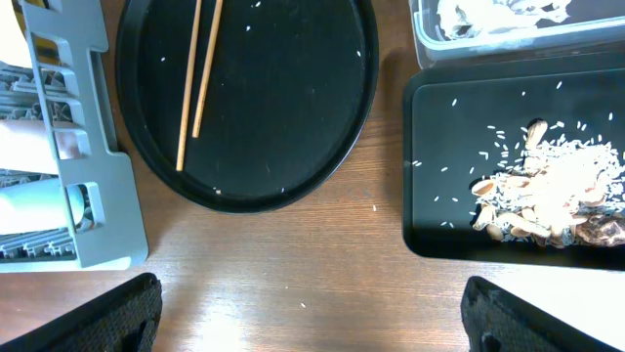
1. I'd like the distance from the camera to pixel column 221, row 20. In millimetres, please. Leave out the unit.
405
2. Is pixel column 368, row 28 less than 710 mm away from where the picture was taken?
yes
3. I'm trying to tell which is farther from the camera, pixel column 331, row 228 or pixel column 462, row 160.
pixel column 331, row 228
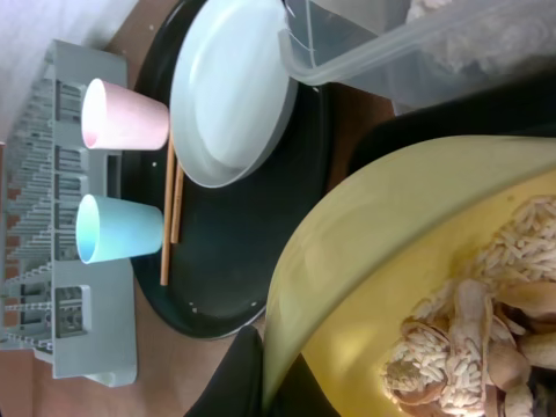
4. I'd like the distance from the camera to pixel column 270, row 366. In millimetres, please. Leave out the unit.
71
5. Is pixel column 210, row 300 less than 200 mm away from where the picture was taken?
no
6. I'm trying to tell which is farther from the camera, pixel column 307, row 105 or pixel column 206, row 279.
pixel column 206, row 279
